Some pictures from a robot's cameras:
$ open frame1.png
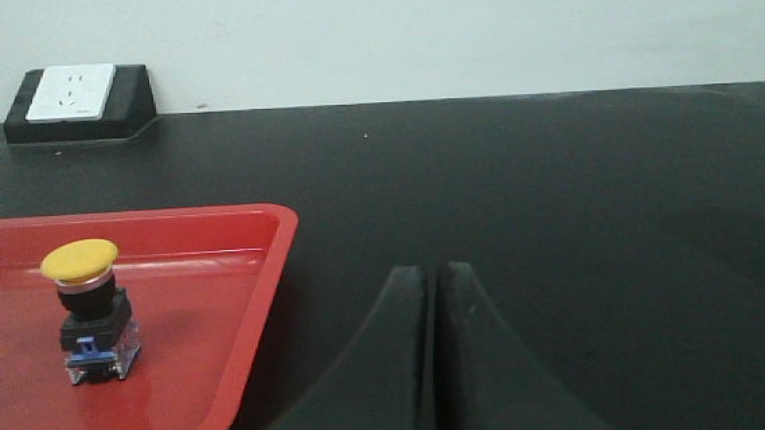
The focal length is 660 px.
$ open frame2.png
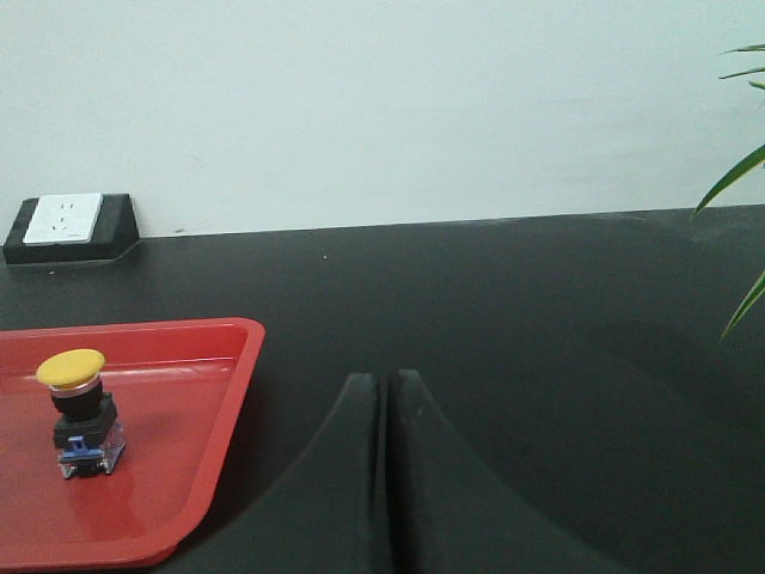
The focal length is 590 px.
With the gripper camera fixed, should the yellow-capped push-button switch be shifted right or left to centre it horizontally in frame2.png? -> right
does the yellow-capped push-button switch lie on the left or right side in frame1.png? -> left
